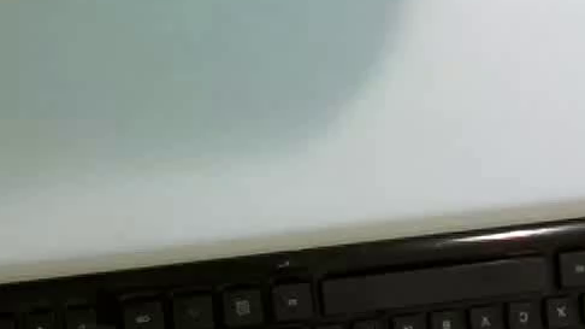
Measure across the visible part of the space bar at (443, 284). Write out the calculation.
Real size ≈ 11.0 cm
Opposite edges: (323, 298), (548, 273)
Size in pixels = √((548 − 323)² + (298 − 273)²) = 226 px
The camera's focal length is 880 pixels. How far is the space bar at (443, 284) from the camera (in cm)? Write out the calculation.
Distance from the camera = focal length × real size ÷ size in pixels = 880 × 11.0 ÷ 226 = 42.8 cm
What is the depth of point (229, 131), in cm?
42.7
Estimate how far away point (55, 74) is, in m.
0.419
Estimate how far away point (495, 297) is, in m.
0.426
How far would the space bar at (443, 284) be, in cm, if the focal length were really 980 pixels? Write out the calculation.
Distance from the camera = focal length × real size ÷ size in pixels = 980 × 11.0 ÷ 226 = 47.7 cm
